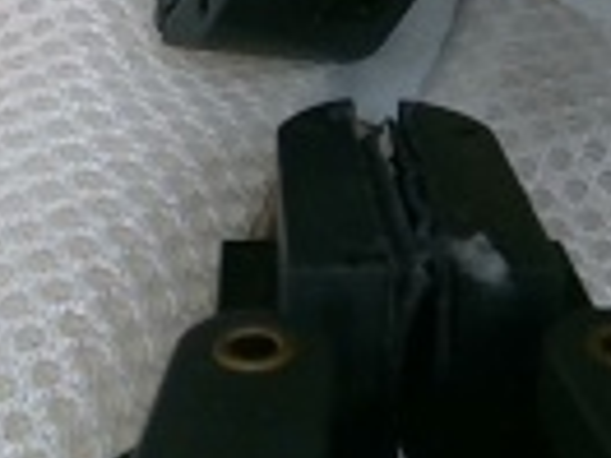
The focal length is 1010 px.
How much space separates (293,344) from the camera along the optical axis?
0.07 m

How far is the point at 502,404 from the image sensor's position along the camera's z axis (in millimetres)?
76

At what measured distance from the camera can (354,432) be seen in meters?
0.08

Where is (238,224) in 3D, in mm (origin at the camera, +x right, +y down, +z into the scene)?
(-7, -1, 99)

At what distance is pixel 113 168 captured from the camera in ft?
0.36

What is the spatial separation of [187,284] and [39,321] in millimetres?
16

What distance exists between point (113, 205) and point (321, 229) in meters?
0.04

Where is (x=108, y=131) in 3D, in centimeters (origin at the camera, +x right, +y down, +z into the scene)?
(-2.2, -1.1, 11.1)

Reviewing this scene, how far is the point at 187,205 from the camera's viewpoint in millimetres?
107

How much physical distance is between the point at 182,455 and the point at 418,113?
4.5cm

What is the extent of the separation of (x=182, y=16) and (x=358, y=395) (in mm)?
53

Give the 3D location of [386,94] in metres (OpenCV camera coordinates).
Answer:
(0.010, -0.017, 0.122)

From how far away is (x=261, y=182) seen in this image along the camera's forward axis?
103 mm

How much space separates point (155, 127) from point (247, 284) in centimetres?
3.1

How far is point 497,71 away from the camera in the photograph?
0.399 ft

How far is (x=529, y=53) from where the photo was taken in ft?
0.40

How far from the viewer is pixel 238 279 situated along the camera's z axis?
8.9 centimetres
